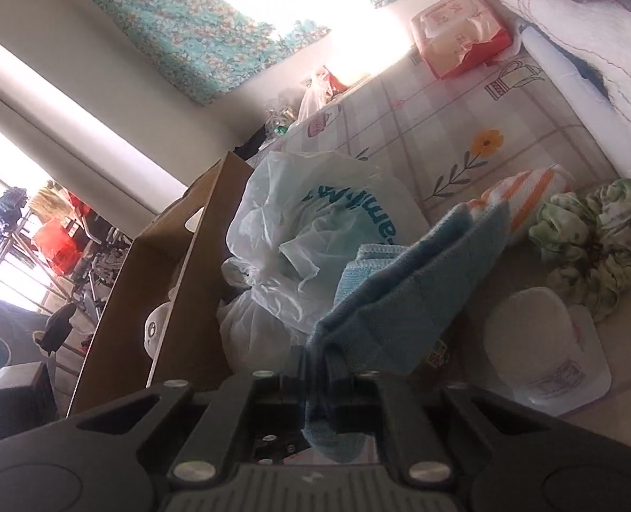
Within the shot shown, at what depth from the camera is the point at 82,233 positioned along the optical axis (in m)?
2.135

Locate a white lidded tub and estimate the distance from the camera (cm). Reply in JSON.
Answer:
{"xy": [542, 347], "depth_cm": 15.6}

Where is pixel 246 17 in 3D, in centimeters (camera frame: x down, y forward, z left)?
(-116.2, 167.1, 33.1)

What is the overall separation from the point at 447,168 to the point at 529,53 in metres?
0.180

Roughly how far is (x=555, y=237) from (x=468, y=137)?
19.3cm

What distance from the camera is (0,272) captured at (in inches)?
83.20

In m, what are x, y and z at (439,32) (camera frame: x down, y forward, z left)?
(-0.269, 0.408, -0.149)

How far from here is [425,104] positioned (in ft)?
1.499

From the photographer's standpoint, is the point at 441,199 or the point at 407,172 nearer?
the point at 441,199

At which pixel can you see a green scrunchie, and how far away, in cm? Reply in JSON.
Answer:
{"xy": [595, 250], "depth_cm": 20.4}

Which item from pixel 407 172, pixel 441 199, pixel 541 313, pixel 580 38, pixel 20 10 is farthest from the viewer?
pixel 20 10

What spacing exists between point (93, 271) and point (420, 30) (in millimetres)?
1997

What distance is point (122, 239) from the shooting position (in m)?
2.065

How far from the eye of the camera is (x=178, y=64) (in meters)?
1.850

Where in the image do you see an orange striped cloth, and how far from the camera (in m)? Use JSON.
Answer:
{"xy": [526, 192], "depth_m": 0.239}

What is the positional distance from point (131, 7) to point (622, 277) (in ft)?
7.317

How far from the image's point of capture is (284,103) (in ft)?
6.688

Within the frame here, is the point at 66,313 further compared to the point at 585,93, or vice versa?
the point at 66,313

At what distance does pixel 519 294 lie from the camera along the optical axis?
0.179m

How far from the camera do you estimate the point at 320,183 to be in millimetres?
341
